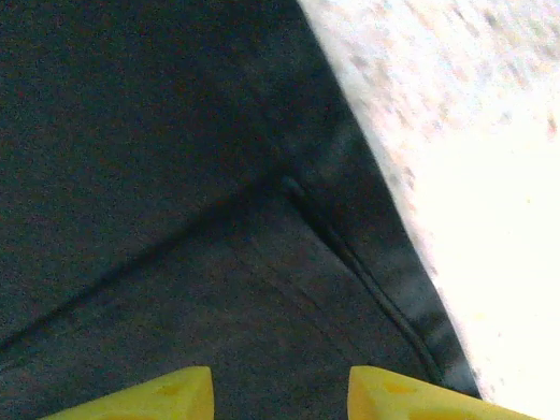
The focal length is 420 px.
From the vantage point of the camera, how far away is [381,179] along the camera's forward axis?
12.8 centimetres

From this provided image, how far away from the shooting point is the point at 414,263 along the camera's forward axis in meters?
0.135

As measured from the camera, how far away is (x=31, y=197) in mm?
144

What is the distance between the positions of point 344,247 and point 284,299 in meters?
0.027

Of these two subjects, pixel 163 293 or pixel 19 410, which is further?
pixel 19 410

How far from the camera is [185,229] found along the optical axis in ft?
0.459

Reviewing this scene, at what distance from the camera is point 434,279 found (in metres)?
0.136

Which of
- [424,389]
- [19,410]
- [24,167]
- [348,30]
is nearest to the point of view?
[424,389]

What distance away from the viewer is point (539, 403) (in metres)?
0.144

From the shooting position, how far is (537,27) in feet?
0.370

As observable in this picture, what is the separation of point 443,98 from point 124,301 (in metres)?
0.126

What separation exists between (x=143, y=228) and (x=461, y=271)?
4.16 inches

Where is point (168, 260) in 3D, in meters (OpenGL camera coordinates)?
(-0.039, -0.018, -0.144)

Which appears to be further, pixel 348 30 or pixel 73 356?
pixel 73 356

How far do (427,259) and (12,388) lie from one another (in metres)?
0.173

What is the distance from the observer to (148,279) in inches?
5.81

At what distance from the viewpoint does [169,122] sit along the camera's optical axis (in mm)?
131

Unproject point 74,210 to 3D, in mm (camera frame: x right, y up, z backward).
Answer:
(-71, 0, -143)

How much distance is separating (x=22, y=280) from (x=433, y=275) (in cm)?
14.8

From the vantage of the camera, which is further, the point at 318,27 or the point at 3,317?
the point at 3,317

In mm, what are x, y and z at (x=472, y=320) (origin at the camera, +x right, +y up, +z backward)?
(64, -37, -139)

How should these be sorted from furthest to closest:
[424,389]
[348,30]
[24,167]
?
[24,167] → [348,30] → [424,389]

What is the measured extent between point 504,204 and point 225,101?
89 mm
